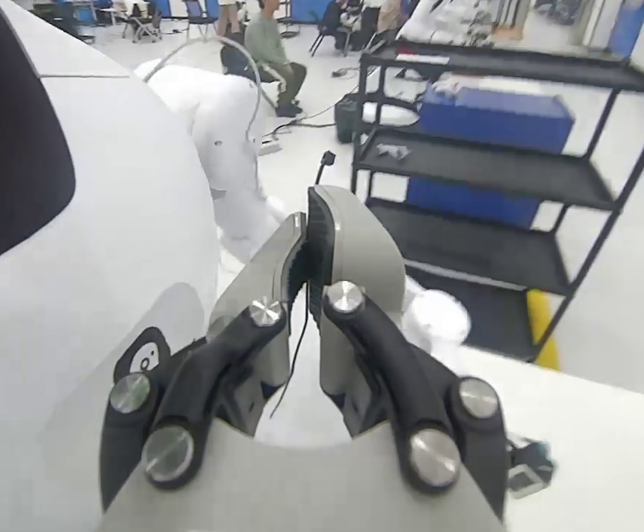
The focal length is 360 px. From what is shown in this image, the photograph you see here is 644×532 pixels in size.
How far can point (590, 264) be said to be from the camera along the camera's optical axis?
116.0cm

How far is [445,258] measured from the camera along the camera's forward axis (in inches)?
55.08

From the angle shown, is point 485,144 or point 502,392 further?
point 485,144

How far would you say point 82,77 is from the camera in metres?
0.168

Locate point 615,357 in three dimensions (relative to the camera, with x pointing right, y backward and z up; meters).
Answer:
(1.274, -1.641, -0.391)

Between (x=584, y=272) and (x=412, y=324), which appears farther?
(x=584, y=272)

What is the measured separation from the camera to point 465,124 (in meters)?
1.520

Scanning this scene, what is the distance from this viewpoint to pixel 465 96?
163.1cm

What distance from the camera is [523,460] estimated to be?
1.389 ft

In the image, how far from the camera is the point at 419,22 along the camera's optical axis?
2339 mm

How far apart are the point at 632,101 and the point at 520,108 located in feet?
11.773

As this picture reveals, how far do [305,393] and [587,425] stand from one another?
0.474 meters

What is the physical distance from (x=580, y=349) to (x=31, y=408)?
6.594ft

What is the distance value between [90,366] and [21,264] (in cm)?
5.0

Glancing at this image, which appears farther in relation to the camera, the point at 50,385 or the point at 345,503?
the point at 50,385

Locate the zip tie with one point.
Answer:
[296, 348]

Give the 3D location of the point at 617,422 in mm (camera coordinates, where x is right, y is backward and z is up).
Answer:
(507, -657, -266)

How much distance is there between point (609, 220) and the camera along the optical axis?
1.058 meters
